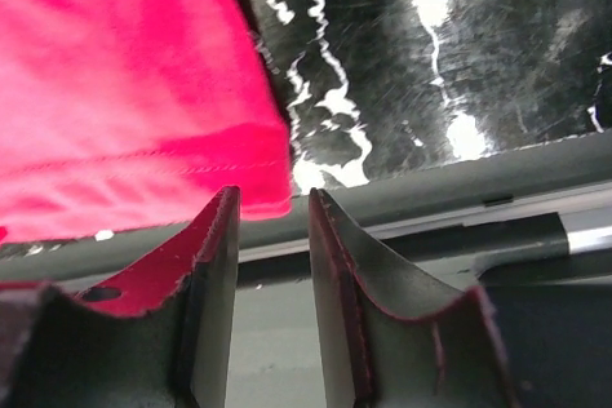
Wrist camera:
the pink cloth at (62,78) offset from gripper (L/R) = 0.063 metres to the left
